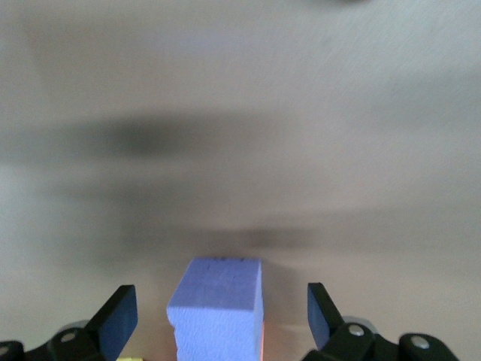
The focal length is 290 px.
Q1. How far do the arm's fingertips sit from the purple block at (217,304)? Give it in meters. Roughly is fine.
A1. 0.03 meters

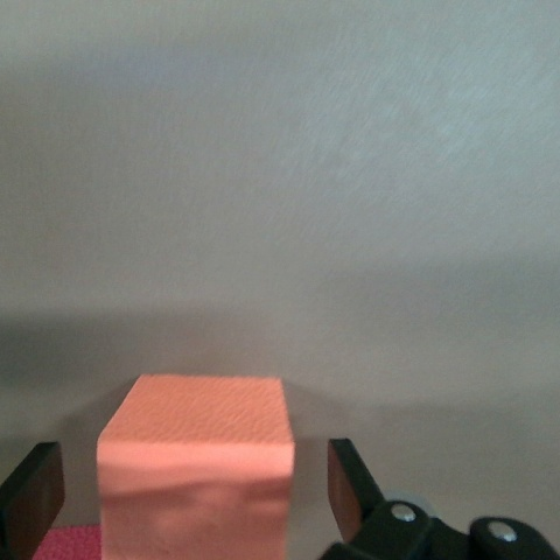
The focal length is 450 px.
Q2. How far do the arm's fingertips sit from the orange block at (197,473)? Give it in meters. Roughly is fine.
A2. 0.03 meters

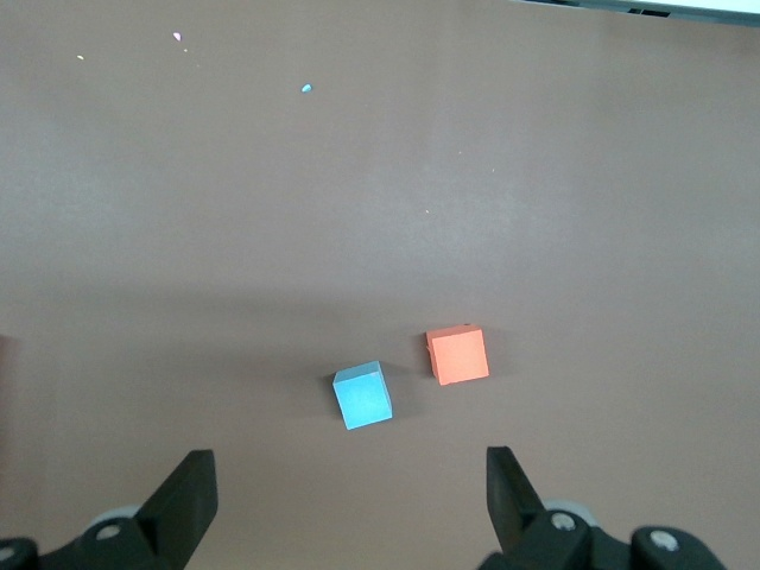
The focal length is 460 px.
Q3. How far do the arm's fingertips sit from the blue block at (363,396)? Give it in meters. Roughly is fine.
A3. 0.41 meters

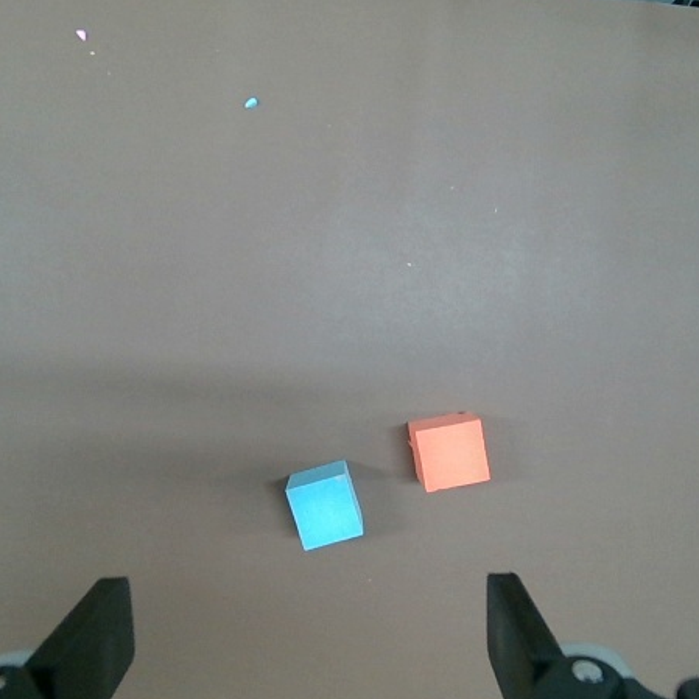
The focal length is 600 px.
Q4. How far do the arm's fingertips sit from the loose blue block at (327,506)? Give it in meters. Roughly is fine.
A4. 0.41 meters

